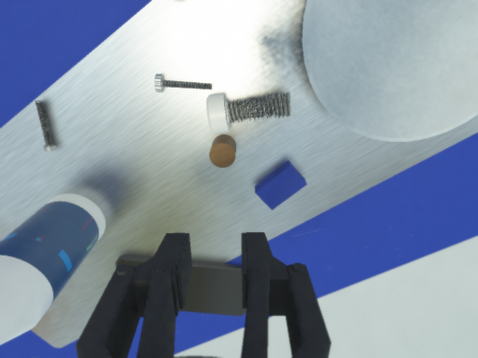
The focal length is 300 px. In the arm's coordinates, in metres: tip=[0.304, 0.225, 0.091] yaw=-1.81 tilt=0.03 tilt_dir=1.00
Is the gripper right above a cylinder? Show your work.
Cylinder: pixel (223, 151)
Going straight down, the gripper lands at: (227, 165)
Gap right in the picture ≈ -0.003 m
Gap up in the picture ≈ 0.013 m
Picture right, in the arm's axes = (cos(yaw), sin(yaw)) = (cos(-1.81), sin(-1.81)) = (-0.237, -0.972)
Picture up, in the arm's axes = (-sin(yaw), cos(yaw)) = (0.972, -0.237)
Move = gap right × picture right + gap up × picture up = -0.003 × (-0.237, -0.972) + 0.013 × (0.972, -0.237) = (0.013, 0.000) m
Target = tip + move = (0.304, 0.225) + (0.013, 0.000) = (0.317, 0.225) m
Distance to move = √(0.013² + 0.000²) = 0.013 m
Lined up (within 0.02 m)? 0.013 < 0.02, so yes
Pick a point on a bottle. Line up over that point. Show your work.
Bottle: pixel (44, 259)
Going straight down, the gripper lands at: (227, 165)
Gap right in the picture ≈ -0.132 m
Gap up in the picture ≈ -0.052 m
Picture right, in the arm's axes = (cos(yaw), sin(yaw)) = (cos(-1.81), sin(-1.81)) = (-0.237, -0.972)
Picture up, in the arm's axes = (-sin(yaw), cos(yaw)) = (0.972, -0.237)
Move = gap right × picture right + gap up × picture up = -0.132 × (-0.237, -0.972) + (-0.052) × (0.972, -0.237) = (-0.019, 0.141) m
Target = tip + move = (0.304, 0.225) + (-0.019, 0.141) = (0.285, 0.366) m
Distance to move = √((-0.019)² + 0.141²) = 0.142 m
Already lined up (within 0.02 m)? 0.142 ≥ 0.02, so no
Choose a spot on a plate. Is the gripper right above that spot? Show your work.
Plate: pixel (394, 64)
Going straight down, the gripper lands at: (227, 165)
Gap right in the picture ≈ 0.129 m
Gap up in the picture ≈ 0.077 m
Picture right, in the arm's axes = (cos(yaw), sin(yaw)) = (cos(-1.81), sin(-1.81)) = (-0.237, -0.972)
Picture up, in the arm's axes = (-sin(yaw), cos(yaw)) = (0.972, -0.237)
Move = gap right × picture right + gap up × picture up = 0.129 × (-0.237, -0.972) + 0.077 × (0.972, -0.237) = (0.044, -0.144) m
Target = tip + move = (0.304, 0.225) + (0.044, -0.144) = (0.348, 0.081) m
Distance to move = √(0.044² + (-0.144)²) = 0.151 m
Lined up (within 0.02 m)? 0.151 ≥ 0.02, so no
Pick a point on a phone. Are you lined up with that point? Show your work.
Phone: pixel (206, 286)
Going straight down, the gripper lands at: (227, 165)
Gap right in the picture ≈ -0.025 m
Gap up in the picture ≈ -0.149 m
Picture right, in the arm's axes = (cos(yaw), sin(yaw)) = (cos(-1.81), sin(-1.81)) = (-0.237, -0.972)
Picture up, in the arm's axes = (-sin(yaw), cos(yaw)) = (0.972, -0.237)
Move = gap right × picture right + gap up × picture up = -0.025 × (-0.237, -0.972) + (-0.149) × (0.972, -0.237) = (-0.139, 0.060) m
Target = tip + move = (0.304, 0.225) + (-0.139, 0.060) = (0.165, 0.285) m
Distance to move = √((-0.139)² + 0.060²) = 0.151 m
Lined up (within 0.02 m)? 0.151 ≥ 0.02, so no
